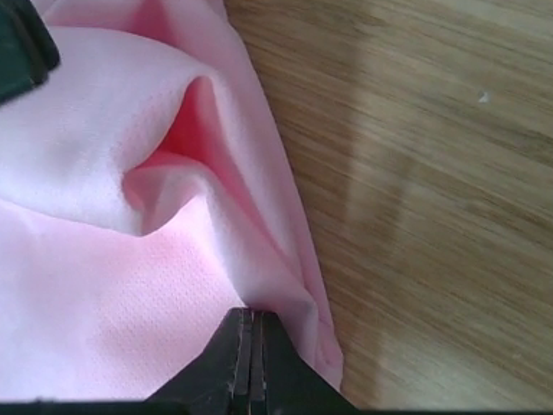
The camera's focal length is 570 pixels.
**Question:** How far back from the lens is pixel (425, 288)? Round it.
**Answer:** About 0.14 m

**Question:** So how far away from us is pixel (118, 244) in this picture? Round it.
**Answer:** About 0.18 m

**Question:** How much extra depth does pixel (124, 6) have over pixel (414, 101)? Round it.
**Answer:** About 0.02 m

**Question:** Pixel (186, 376) vs pixel (257, 121): is the first one nearer the camera? (Y/N)
**Answer:** Y

**Question:** I want to know how far pixel (396, 268) is from the camera. Round it.
**Answer:** About 0.15 m

